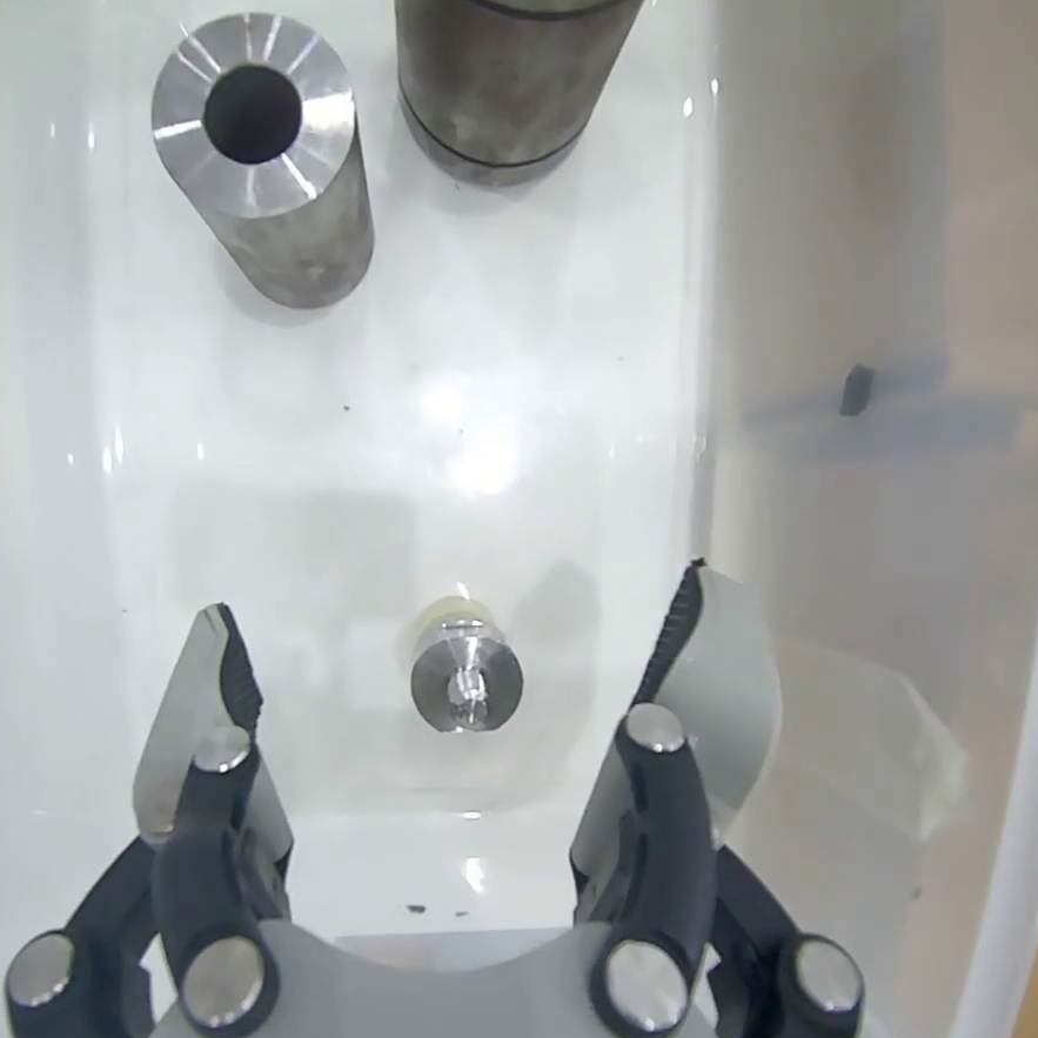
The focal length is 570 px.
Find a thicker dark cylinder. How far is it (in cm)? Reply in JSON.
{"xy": [506, 81], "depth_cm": 10.8}
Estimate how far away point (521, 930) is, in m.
0.182
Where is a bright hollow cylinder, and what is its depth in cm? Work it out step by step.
Location: (270, 178)
Endpoints: (170, 177), (360, 148)
Span in pixels = sqrt((360 - 170)^2 + (177 - 148)^2) = 192 px
Actual span: about 3.5 cm
Depth = focal length * actual span / span in pixels = 570 * 3.5 / 192 = 10.4 cm
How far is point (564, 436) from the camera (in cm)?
16.0
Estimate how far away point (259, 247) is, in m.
0.114
